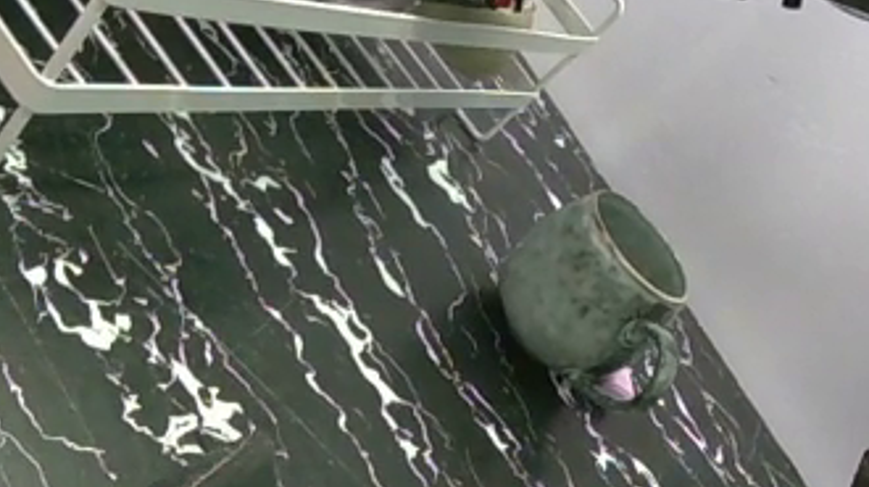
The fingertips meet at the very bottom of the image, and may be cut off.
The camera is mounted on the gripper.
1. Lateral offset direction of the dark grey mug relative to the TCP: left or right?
right
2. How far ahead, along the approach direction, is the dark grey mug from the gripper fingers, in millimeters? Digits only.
293
